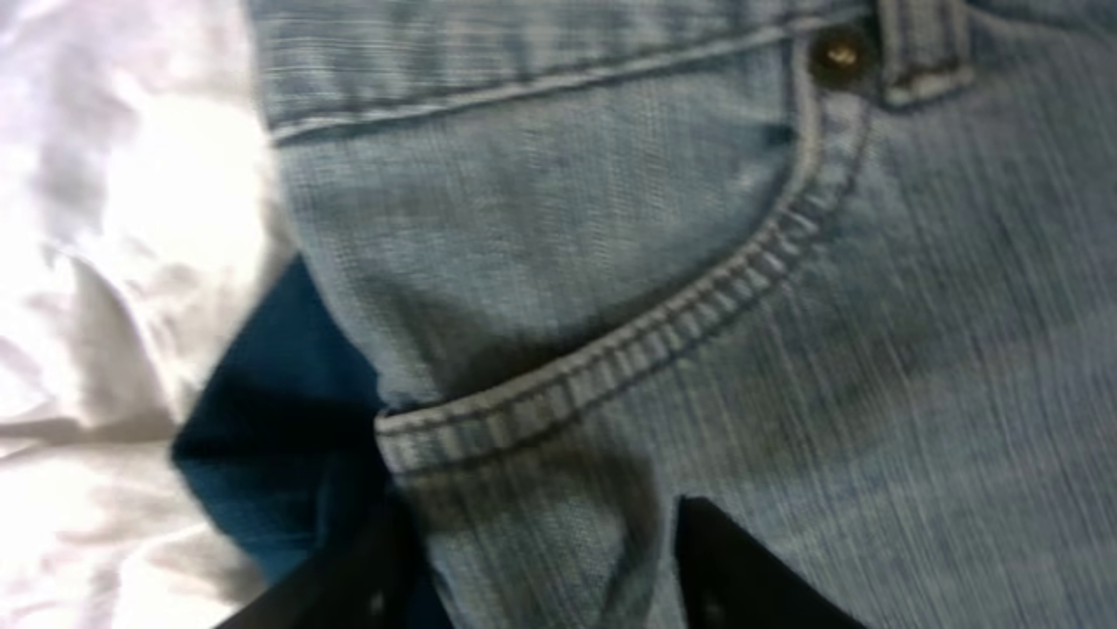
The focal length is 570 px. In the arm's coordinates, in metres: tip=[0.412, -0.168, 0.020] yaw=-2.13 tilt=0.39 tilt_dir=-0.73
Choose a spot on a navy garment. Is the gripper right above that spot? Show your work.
Navy garment: pixel (280, 456)
Going straight down, the gripper lands at: (552, 520)
Offset right in the picture ≈ -0.046 m
Offset up in the picture ≈ 0.010 m
Picture right, in the arm's axes = (cos(yaw), sin(yaw)) = (cos(-2.13), sin(-2.13)) = (-0.531, -0.848)
Picture up, in the arm's axes = (-sin(yaw), cos(yaw)) = (0.848, -0.531)
Move = offset right × picture right + offset up × picture up = -0.046 × (-0.531, -0.848) + 0.010 × (0.848, -0.531) = (0.033, 0.034) m
Target = tip + move = (0.412, -0.168) + (0.033, 0.034) = (0.445, -0.134) m
Length of the move = √(0.033² + 0.034²) = 0.047 m
Lined up (within 0.02 m)? 0.047 ≥ 0.02, so no
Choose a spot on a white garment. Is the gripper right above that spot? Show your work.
White garment: pixel (121, 262)
Going straight down, the gripper lands at: (552, 520)
Offset right in the picture ≈ -0.079 m
Offset up in the picture ≈ 0.043 m
Picture right, in the arm's axes = (cos(yaw), sin(yaw)) = (cos(-2.13), sin(-2.13)) = (-0.531, -0.848)
Picture up, in the arm's axes = (-sin(yaw), cos(yaw)) = (0.848, -0.531)
Move = offset right × picture right + offset up × picture up = -0.079 × (-0.531, -0.848) + 0.043 × (0.848, -0.531) = (0.078, 0.044) m
Target = tip + move = (0.412, -0.168) + (0.078, 0.044) = (0.490, -0.124) m
Length of the move = √(0.078² + 0.044²) = 0.090 m
Lined up (within 0.02 m)? 0.090 ≥ 0.02, so no
